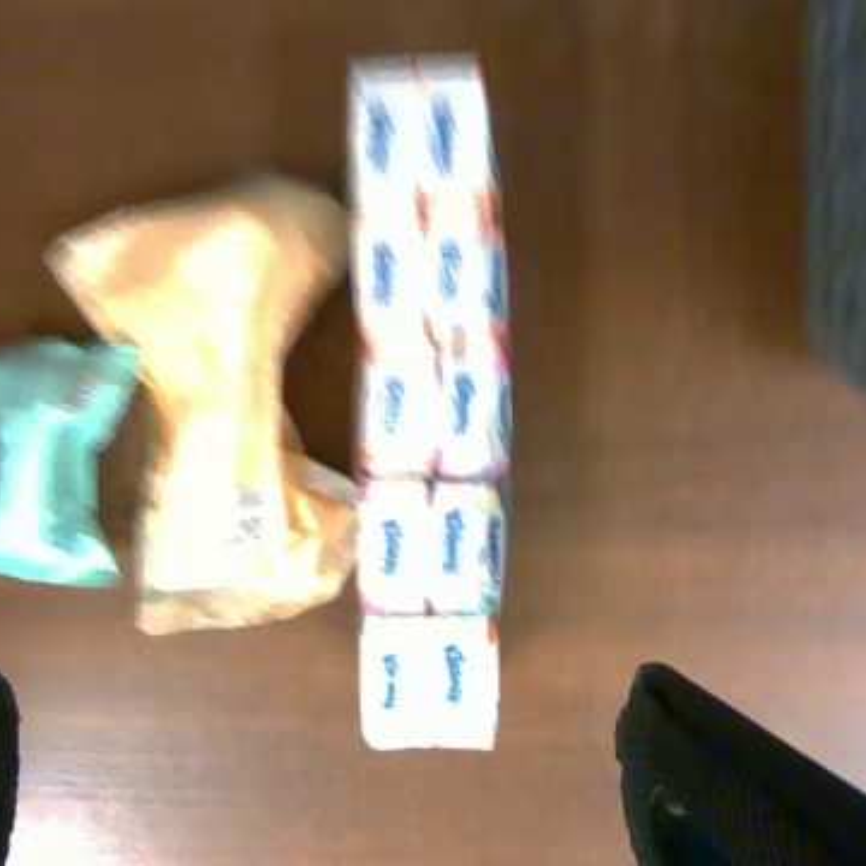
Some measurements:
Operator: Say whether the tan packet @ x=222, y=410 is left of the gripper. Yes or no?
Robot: Yes.
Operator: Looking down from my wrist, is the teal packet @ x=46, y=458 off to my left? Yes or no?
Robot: Yes.
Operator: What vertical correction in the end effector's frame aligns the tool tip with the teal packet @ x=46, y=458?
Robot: Down by 10.1 cm.
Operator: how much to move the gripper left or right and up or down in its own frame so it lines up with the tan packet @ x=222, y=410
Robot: Left by 6.0 cm, down by 8.2 cm.
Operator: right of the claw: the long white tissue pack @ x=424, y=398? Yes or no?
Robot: Yes.
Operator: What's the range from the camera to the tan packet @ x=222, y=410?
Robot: ~37.3 cm.
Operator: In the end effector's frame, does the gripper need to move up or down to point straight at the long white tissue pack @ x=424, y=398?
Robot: Down.
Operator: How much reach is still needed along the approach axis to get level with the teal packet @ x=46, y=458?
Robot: ~25.7 cm.
